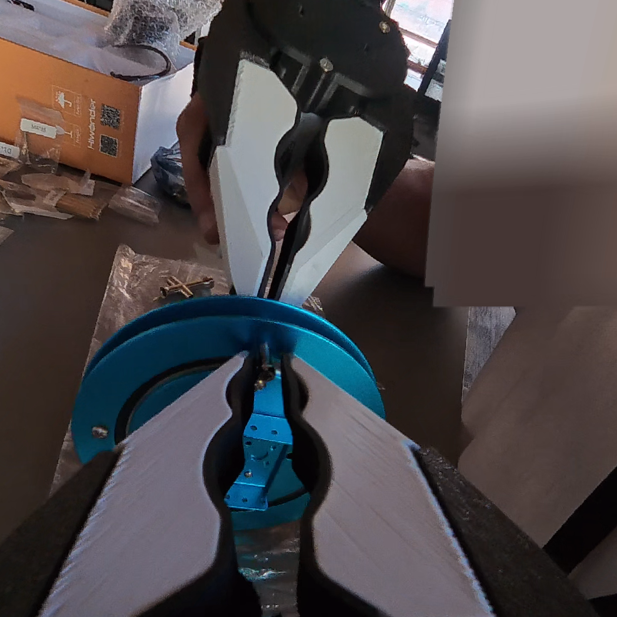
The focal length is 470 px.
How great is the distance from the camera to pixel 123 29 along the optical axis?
0.63 m

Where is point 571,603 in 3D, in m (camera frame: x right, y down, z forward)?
(0.037, 0.042, 0.062)

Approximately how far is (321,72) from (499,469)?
22.4 centimetres

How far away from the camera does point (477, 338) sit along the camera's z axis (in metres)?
0.49

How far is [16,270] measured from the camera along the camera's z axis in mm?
318

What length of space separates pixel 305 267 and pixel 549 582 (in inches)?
5.06

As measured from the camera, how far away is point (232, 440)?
0.319 ft

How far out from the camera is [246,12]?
21.1 cm

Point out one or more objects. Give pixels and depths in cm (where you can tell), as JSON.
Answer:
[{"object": "blue disc assembly", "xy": [138, 387], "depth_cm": 15.6}, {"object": "small brass post", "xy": [263, 370]}]

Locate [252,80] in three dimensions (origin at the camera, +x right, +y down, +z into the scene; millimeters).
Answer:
(-22, -81, 199)

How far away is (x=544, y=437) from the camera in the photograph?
254 mm

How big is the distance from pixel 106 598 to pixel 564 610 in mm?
64

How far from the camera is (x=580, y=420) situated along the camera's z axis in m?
0.24

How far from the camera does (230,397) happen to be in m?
0.11
